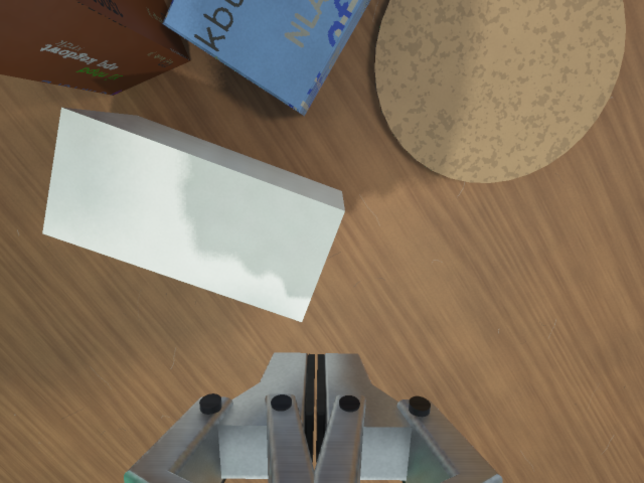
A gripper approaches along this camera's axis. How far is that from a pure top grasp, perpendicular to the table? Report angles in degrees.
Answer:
16
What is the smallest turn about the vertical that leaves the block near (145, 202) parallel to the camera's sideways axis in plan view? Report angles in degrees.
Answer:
20
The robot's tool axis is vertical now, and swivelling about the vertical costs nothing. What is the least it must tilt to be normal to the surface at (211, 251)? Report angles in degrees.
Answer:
0
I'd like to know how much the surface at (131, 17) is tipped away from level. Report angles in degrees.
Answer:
90
